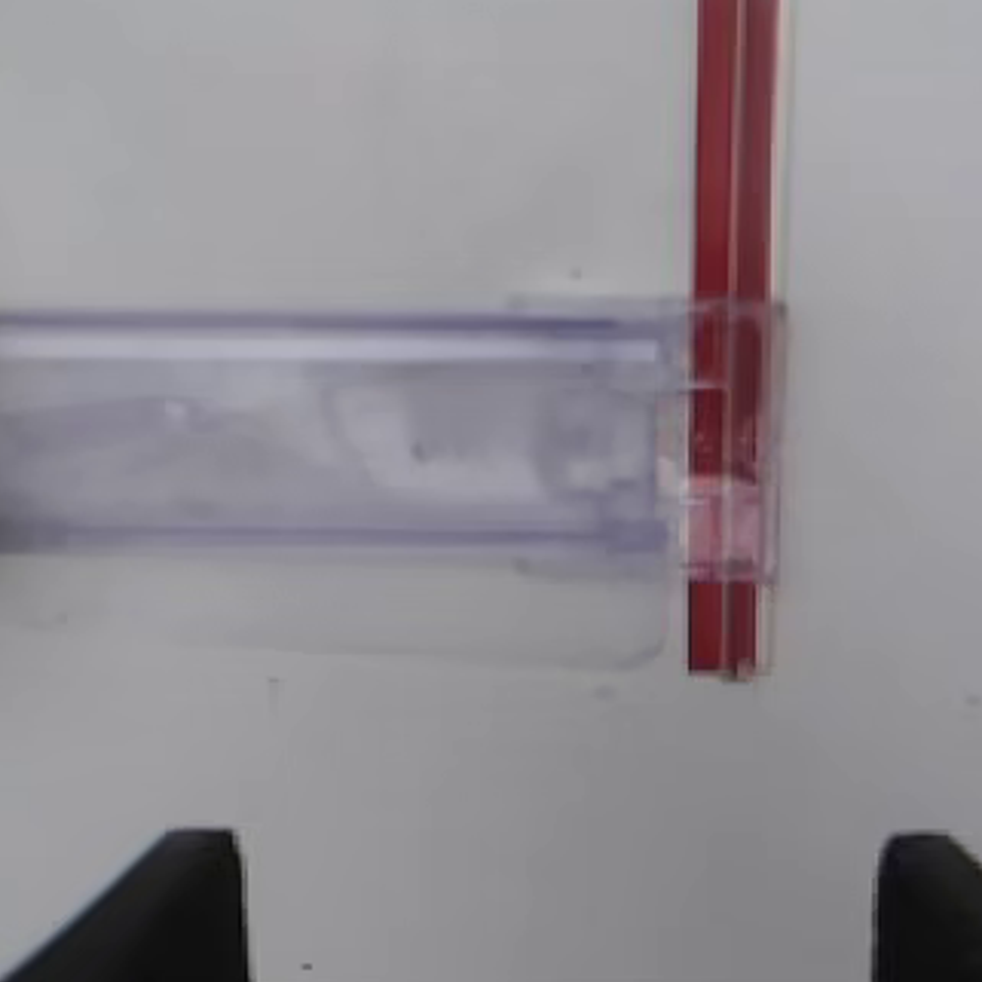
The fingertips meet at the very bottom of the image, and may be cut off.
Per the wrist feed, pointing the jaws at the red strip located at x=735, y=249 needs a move up.
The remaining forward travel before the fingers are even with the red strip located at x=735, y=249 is 4 in.
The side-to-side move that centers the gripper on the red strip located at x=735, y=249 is 1 in to the right.
